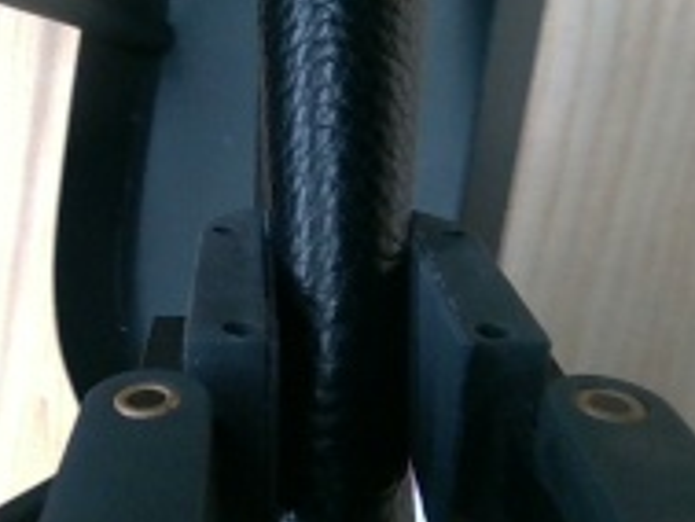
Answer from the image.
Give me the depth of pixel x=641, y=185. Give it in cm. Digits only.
20
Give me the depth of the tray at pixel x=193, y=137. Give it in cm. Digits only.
28
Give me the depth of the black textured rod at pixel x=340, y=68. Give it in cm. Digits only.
9
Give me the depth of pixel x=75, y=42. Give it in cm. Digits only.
32
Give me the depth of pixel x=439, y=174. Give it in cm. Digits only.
20
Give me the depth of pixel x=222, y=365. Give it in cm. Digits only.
8
